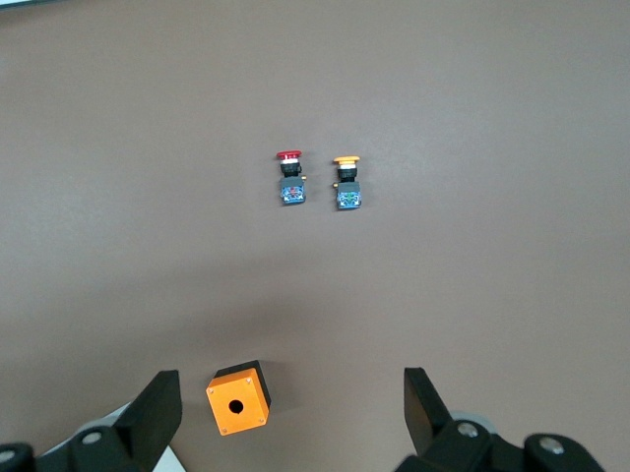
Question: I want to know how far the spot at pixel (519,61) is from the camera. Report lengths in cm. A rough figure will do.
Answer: 56

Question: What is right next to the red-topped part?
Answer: A similar yellow-topped part

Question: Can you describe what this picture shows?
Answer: Two small switch-like parts, one with a red top and one with a yellow top, sit on a plain greyish surface with an orange and black box nearby and black gripper fingers at the bottom edge.

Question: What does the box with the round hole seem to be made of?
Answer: Plastic

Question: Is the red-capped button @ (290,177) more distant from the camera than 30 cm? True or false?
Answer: True

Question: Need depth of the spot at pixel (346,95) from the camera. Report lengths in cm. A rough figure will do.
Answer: 57

